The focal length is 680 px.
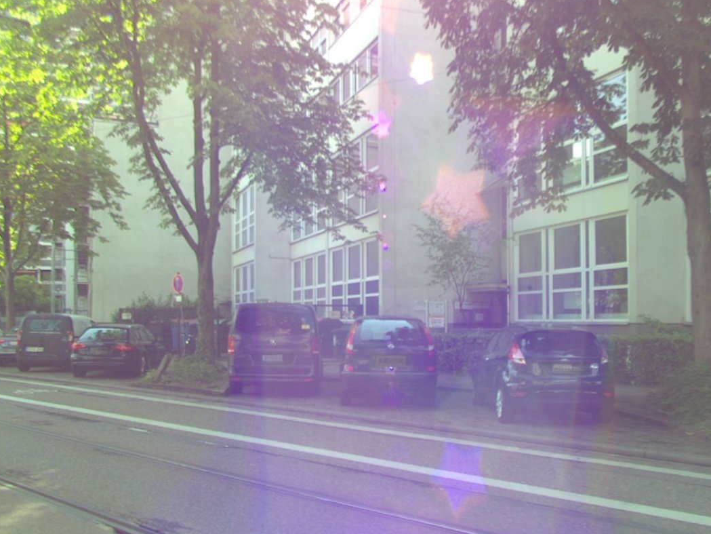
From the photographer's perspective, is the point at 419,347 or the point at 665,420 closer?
the point at 665,420

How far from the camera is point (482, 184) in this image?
24.2 m

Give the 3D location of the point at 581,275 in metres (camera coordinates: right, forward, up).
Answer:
(7.90, 23.25, -0.31)

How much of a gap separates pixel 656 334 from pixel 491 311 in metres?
8.79

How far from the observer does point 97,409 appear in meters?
11.8

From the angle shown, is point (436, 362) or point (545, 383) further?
point (436, 362)

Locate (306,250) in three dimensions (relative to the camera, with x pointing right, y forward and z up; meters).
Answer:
(-2.16, 30.32, 0.69)

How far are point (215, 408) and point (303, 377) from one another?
1.95m

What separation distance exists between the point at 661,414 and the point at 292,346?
22.0ft

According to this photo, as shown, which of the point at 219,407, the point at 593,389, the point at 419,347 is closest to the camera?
the point at 593,389

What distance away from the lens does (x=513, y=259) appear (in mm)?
22191

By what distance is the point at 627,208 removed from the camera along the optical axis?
1749 centimetres

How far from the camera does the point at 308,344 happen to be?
1327 cm

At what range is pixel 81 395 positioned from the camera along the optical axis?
46.1ft

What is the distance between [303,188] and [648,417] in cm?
1093

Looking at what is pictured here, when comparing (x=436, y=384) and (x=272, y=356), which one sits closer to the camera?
(x=436, y=384)

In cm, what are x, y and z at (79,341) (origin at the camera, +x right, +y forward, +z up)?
(-702, 1750, -186)

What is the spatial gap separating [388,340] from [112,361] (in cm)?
879

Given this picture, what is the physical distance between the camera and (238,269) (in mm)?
35743

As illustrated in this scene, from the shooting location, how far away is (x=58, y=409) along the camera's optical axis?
11636 mm

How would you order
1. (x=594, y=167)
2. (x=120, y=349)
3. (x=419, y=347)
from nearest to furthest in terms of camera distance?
(x=419, y=347), (x=120, y=349), (x=594, y=167)

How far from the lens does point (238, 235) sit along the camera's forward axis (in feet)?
118

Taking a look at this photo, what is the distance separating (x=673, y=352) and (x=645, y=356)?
618 millimetres
